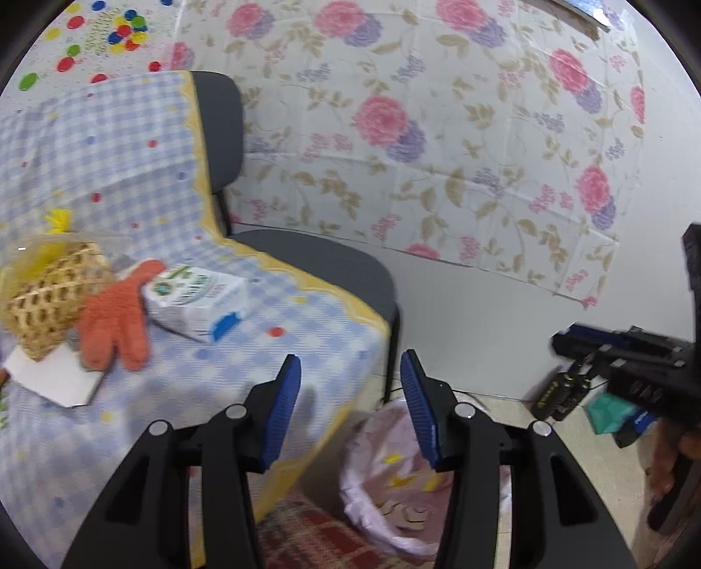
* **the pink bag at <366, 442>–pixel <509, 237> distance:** 0.49 metres
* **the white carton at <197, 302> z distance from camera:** 0.21 metres
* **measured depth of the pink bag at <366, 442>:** 0.34 metres
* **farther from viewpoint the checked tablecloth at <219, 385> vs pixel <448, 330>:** pixel <448, 330>
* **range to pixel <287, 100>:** 0.47 metres
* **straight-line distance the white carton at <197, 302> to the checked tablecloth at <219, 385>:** 0.08 metres
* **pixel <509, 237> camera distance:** 0.50 metres
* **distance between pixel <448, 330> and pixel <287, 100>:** 0.68 metres
